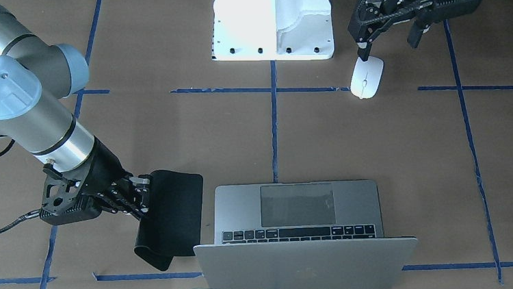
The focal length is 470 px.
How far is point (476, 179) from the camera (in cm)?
92.9
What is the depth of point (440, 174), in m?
0.93
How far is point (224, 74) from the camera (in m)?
1.01
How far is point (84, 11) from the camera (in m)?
1.07
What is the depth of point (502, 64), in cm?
105.8
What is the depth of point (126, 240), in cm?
84.7
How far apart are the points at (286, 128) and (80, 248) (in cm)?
44.8
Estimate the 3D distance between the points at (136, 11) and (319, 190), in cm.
60.7
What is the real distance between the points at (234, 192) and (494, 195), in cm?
50.2
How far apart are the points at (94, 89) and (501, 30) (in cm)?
91.2
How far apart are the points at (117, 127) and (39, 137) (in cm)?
35.3
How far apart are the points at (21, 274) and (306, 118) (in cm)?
59.8
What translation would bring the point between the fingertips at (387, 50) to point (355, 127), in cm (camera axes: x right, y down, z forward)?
-2.8, 7.8, 22.8
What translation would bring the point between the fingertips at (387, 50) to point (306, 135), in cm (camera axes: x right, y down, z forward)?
-12.7, 9.7, 21.8
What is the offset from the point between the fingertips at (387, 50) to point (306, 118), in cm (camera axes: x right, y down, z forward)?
-12.7, 5.8, 23.3
